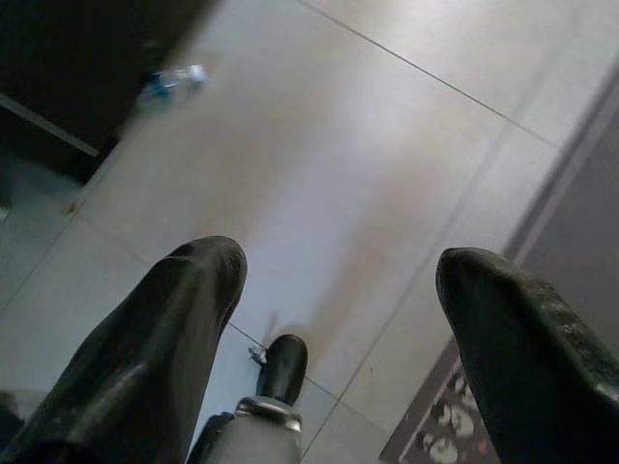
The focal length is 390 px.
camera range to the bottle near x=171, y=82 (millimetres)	735
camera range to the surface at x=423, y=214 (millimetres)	651
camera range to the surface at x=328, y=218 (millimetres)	663
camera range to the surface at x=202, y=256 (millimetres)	81
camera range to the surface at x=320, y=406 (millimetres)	634
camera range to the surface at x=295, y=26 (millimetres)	727
